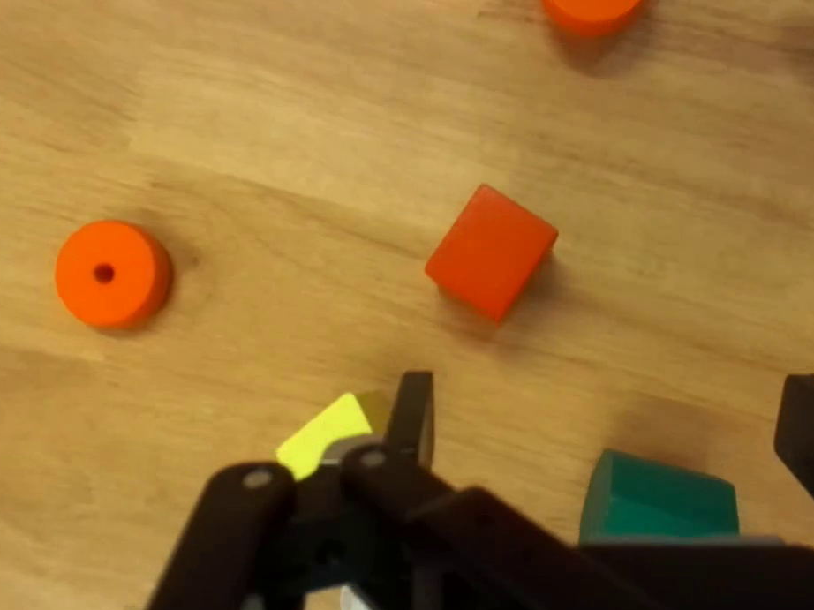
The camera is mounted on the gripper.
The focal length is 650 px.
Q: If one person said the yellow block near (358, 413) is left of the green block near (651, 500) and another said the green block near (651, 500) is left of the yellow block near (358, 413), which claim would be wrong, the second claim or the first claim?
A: the second claim
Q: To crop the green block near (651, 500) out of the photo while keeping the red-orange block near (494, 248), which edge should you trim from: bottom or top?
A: bottom
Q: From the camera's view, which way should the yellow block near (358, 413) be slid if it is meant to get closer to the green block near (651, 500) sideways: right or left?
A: right
